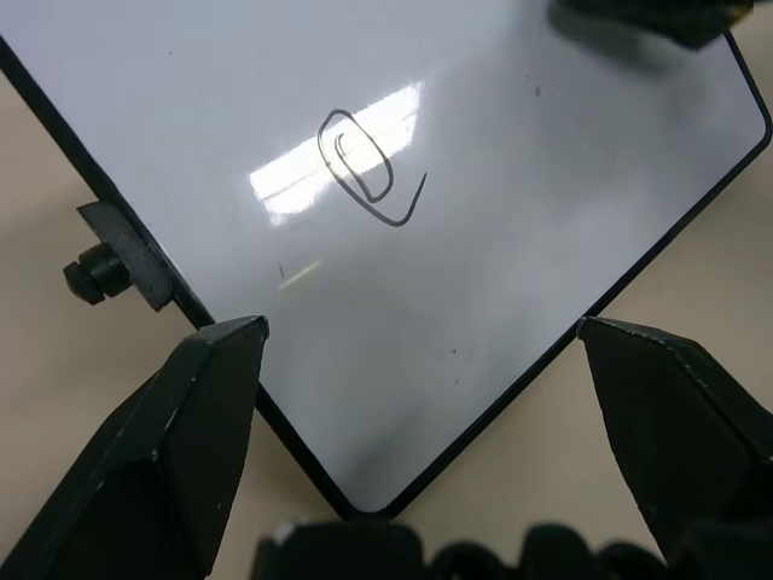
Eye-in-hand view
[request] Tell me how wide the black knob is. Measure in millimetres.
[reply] 13 millimeters.
